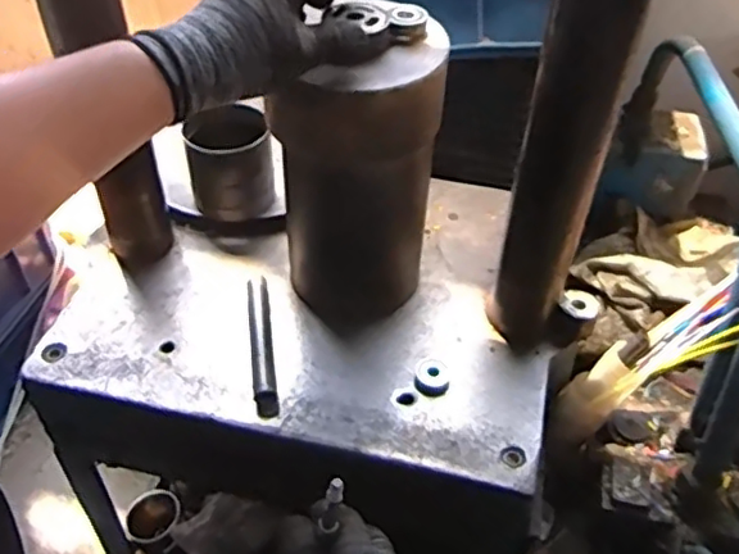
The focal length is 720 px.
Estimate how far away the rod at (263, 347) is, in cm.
66.3
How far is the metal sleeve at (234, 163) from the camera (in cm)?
76.1
